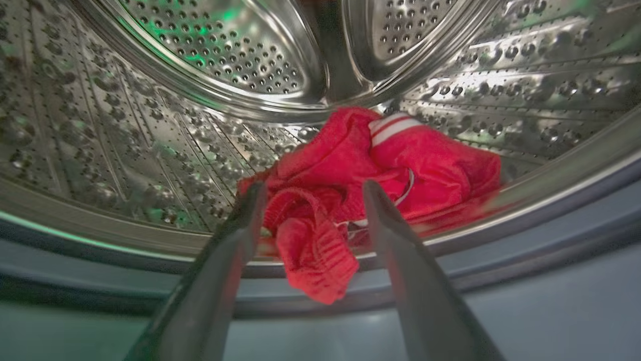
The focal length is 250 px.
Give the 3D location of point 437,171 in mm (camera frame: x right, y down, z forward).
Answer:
(86, -1, 180)

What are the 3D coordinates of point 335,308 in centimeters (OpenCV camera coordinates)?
(0.9, 8.0, 14.4)

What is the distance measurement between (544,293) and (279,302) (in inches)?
5.34

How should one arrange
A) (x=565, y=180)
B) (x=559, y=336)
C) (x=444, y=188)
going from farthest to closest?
(x=444, y=188), (x=565, y=180), (x=559, y=336)

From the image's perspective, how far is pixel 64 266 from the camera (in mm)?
101

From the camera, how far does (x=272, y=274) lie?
0.156 metres

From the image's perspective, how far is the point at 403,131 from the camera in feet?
0.616

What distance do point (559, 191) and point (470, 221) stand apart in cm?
4.9

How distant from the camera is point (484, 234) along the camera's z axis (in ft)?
0.472

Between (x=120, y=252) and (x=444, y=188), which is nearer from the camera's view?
(x=120, y=252)

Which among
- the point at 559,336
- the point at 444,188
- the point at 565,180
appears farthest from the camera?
the point at 444,188

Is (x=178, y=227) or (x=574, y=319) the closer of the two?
(x=574, y=319)

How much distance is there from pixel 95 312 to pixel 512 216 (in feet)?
0.709

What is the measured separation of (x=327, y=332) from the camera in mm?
134

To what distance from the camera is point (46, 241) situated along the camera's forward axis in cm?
10.0

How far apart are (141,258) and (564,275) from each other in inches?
8.30

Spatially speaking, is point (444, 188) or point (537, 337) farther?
point (444, 188)

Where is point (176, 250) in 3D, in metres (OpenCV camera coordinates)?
(-0.084, 0.045, 0.142)

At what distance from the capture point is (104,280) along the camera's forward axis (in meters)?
0.110

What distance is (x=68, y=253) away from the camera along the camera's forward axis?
0.343 feet

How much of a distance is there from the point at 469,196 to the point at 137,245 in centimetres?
21.3

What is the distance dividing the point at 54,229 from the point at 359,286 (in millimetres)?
157

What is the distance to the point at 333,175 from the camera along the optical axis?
0.178 meters
